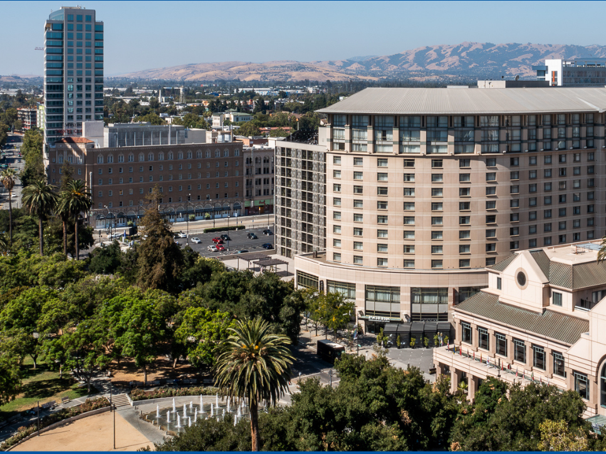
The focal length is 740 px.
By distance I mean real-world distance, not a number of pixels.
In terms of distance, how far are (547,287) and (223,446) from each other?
3282 cm

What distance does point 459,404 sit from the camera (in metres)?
56.8

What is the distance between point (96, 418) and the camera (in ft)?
218

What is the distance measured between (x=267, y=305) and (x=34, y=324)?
24.2 m

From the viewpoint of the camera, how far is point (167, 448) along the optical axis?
159 ft

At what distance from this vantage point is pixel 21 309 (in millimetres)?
76048

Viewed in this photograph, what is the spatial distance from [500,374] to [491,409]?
336 inches

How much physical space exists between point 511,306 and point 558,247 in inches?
477

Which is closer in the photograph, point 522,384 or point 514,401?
point 514,401

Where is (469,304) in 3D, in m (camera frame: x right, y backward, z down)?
(15.75, -69.94, 7.29)

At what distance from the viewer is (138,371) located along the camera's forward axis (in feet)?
256

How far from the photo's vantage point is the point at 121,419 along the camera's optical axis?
6631 cm

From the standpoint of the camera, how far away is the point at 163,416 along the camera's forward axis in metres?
66.7

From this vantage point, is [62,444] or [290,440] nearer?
[290,440]

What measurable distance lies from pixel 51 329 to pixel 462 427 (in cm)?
4324

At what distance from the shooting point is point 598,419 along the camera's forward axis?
53856 mm

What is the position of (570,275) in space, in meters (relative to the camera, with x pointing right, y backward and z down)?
(23.04, -63.69, 4.21)

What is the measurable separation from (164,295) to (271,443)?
33.8 metres

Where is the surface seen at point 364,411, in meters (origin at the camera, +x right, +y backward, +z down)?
(4.16, -50.11, 12.47)

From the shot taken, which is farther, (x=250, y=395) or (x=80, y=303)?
(x=80, y=303)

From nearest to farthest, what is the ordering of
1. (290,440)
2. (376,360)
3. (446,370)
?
1. (290,440)
2. (376,360)
3. (446,370)

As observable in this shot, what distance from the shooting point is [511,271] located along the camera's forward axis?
2642 inches

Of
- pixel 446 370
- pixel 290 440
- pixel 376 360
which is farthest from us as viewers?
pixel 446 370
